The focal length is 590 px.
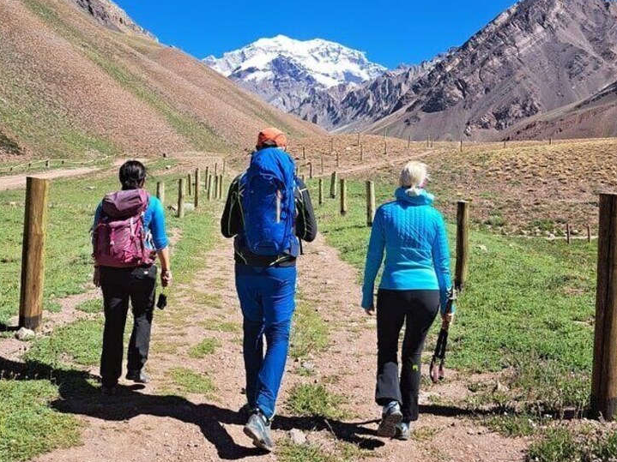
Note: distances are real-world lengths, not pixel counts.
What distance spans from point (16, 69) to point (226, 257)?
72.7 metres

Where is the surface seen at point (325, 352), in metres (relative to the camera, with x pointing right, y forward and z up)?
(0.24, 8.22, -1.68)

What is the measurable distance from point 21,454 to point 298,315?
19.5 feet

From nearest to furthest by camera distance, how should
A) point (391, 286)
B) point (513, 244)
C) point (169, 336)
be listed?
point (391, 286), point (169, 336), point (513, 244)

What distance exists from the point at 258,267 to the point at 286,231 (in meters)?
0.38

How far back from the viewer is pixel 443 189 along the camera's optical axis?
36845mm

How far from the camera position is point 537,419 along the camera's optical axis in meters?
5.75

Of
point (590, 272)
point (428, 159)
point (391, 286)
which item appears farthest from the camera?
point (428, 159)

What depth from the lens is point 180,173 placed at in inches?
1944

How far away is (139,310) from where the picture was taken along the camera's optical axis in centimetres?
619

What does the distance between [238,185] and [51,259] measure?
10732 millimetres

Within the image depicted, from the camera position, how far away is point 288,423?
5.81 metres

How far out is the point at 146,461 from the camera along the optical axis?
4827mm

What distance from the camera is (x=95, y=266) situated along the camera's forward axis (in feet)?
20.0

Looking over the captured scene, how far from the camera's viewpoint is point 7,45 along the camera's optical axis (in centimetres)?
7961

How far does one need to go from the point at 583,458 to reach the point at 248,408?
9.59 ft

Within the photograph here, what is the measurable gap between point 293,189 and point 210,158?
6175 centimetres

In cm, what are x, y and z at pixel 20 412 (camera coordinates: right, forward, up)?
(-253, 524, -160)

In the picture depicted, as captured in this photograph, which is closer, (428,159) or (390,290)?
(390,290)

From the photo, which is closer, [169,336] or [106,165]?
[169,336]

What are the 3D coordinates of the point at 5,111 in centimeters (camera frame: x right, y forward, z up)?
(-3236, 6340, 1275)

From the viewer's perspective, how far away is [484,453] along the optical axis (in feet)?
17.3

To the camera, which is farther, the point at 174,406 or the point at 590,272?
the point at 590,272
